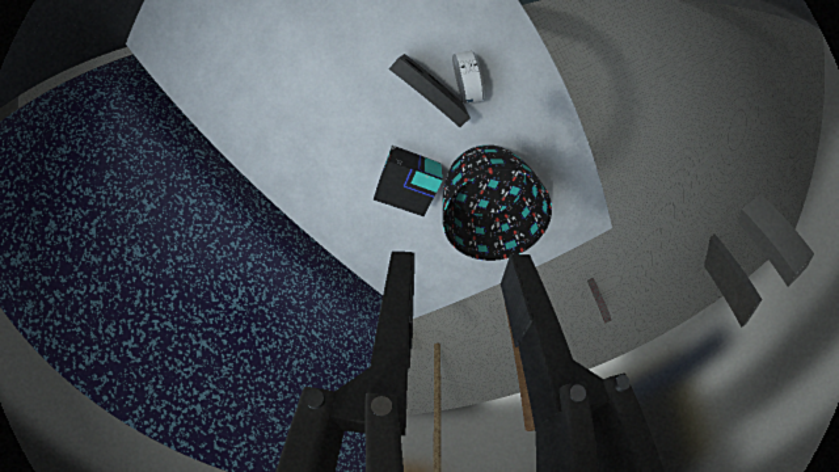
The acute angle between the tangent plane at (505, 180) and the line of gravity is 90°.
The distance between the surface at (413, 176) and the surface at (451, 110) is 0.140 meters.
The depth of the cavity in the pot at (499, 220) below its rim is 0.130 meters.
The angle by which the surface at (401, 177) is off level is 0°.
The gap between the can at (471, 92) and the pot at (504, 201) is 0.089 meters.
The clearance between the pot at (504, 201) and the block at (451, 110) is 0.067 meters.
